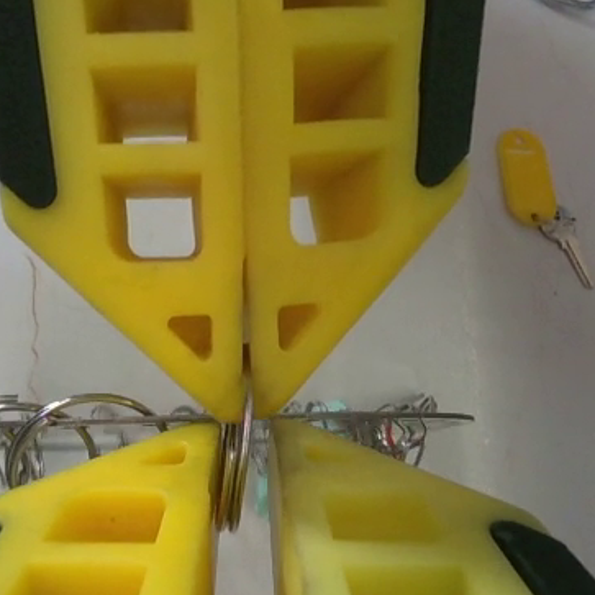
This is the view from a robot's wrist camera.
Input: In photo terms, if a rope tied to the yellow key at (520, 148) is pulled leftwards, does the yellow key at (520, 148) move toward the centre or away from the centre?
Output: Toward the centre.
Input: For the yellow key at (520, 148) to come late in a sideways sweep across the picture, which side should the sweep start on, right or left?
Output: Left.
